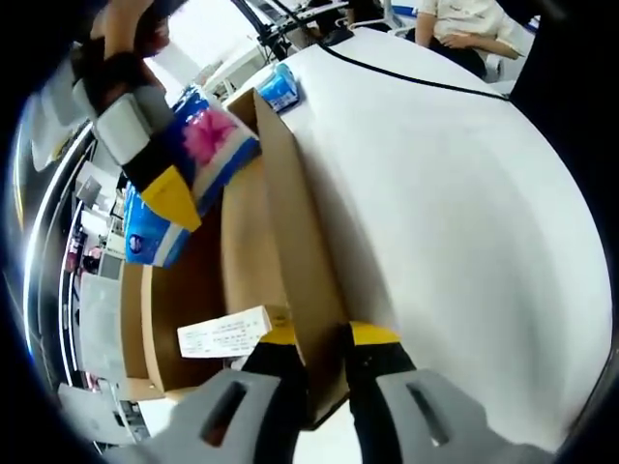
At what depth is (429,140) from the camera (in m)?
0.166

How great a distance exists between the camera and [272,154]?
139 millimetres

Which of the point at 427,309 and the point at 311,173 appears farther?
the point at 311,173

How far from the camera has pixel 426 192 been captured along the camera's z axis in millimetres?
153

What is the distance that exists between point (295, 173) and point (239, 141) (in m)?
0.073

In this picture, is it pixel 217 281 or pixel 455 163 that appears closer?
pixel 455 163

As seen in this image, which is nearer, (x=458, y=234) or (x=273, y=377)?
(x=273, y=377)

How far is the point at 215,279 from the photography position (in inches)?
8.28

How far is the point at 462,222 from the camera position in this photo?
0.132 meters

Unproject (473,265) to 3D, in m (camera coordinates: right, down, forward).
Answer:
(0.111, 0.023, 0.119)

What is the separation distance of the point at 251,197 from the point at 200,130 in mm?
146

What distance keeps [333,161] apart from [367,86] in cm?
14.9

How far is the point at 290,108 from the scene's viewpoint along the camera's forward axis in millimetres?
291

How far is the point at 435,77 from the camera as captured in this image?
0.189 meters

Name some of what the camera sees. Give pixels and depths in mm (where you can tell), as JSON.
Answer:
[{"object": "black cable", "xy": [416, 80]}, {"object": "white table", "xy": [464, 222], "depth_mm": 132}]

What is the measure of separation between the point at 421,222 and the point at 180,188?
0.545 feet

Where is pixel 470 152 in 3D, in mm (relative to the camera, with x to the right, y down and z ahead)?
(139, -78, 144)

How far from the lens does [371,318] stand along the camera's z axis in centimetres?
14.1
